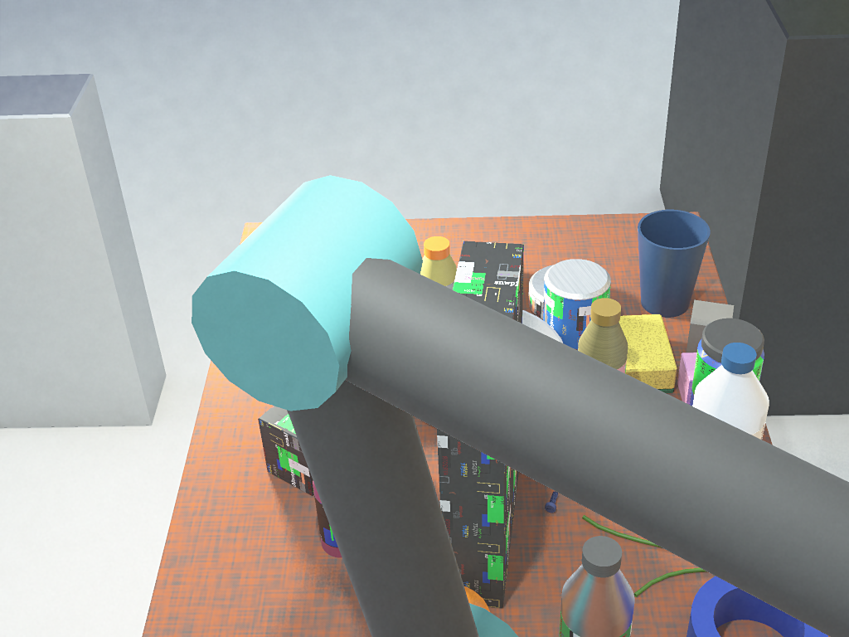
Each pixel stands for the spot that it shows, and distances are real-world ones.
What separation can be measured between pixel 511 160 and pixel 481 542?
2.178m

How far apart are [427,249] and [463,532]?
41.5cm

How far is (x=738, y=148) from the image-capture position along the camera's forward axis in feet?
6.827

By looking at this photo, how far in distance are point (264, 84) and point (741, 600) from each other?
2769 mm

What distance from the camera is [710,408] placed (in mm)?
1053

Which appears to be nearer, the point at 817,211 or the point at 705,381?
the point at 705,381

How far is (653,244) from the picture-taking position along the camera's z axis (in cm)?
130.5

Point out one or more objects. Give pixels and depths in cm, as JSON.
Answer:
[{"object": "sponge", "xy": [649, 352], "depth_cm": 126.8}, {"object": "cup", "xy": [668, 265], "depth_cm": 131.4}]

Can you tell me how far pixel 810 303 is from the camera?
2.078 metres

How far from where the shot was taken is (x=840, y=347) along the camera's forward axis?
214.3cm

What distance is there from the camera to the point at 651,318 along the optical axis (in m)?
1.313

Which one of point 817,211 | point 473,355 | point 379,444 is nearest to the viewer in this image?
point 473,355

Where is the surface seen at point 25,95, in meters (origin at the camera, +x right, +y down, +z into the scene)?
(-0.680, -0.379, 1.923)

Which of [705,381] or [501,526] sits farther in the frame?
[705,381]

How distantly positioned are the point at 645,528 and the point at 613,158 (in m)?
2.576

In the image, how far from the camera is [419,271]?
676mm

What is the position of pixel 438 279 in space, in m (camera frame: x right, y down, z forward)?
(0.016, -0.045, 1.318)

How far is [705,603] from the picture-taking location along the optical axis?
987 mm
